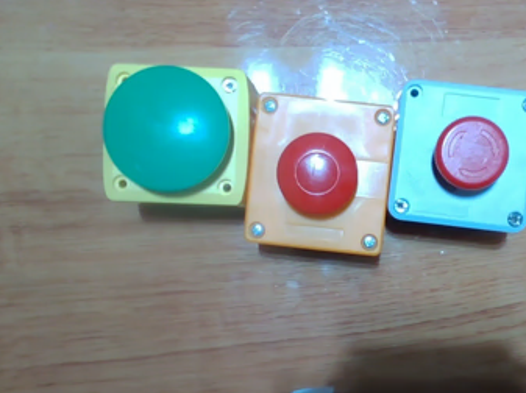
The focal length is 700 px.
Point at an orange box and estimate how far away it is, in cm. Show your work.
Location: (322, 150)
Opposite edges: (311, 248), (327, 100)
Apparent span = sqrt((327 - 311)^2 + (248 - 100)^2) = 149 px
Physical span: about 7.7 cm
Distance = focal length * physical span / apparent span = 700 * 7.7 / 149 = 36.2 cm
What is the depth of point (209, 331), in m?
0.431
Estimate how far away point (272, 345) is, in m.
0.431
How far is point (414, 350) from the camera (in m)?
0.431
